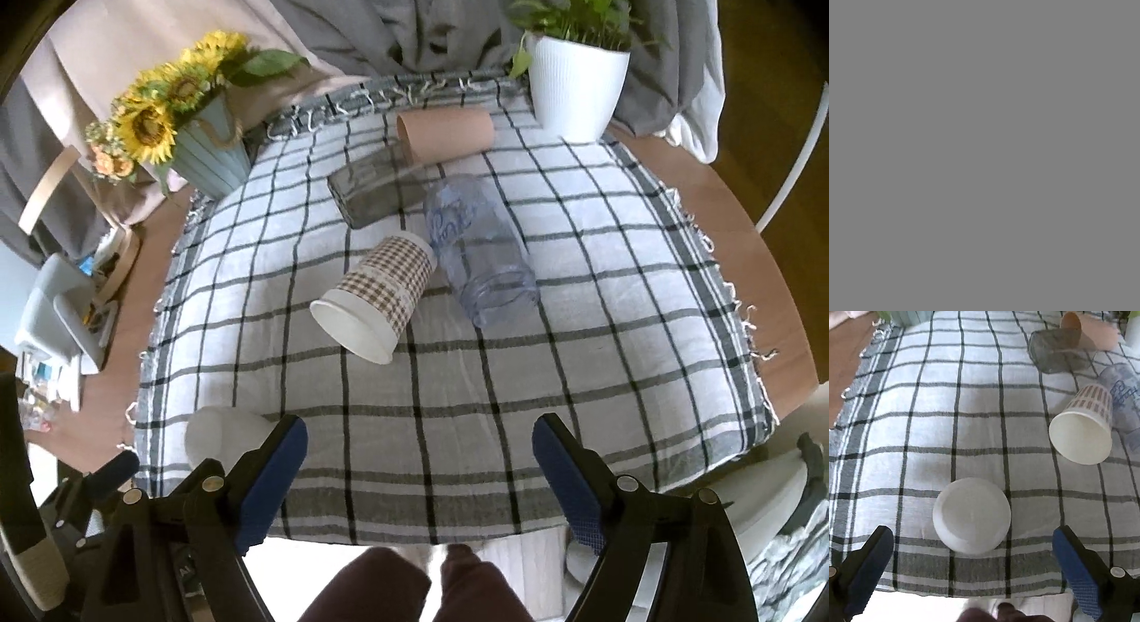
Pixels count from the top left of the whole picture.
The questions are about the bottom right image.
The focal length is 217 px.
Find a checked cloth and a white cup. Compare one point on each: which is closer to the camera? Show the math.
Checked cloth: pixel (939, 405), depth: about 27.8 cm
White cup: pixel (971, 515), depth: about 16.0 cm
Depths: 16.0 < 27.8
Closer to the camera: white cup
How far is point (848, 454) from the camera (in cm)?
25.3
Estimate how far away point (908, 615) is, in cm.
79.8
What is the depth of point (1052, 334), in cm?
26.9
